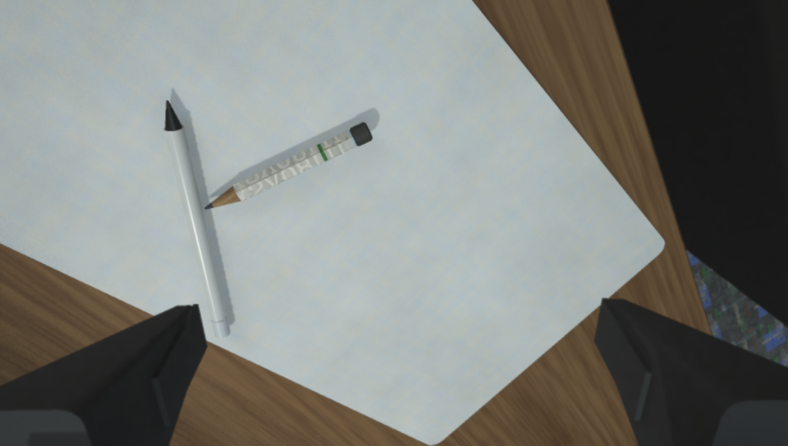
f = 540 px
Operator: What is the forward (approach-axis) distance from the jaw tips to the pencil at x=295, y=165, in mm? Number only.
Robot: 134
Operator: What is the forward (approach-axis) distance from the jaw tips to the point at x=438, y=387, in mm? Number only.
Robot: 181
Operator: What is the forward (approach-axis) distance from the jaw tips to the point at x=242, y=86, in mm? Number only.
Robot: 135
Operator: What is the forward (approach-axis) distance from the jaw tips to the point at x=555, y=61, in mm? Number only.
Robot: 178
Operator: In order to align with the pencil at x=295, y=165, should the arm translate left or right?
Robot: left
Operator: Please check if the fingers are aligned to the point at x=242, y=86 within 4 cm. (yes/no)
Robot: No
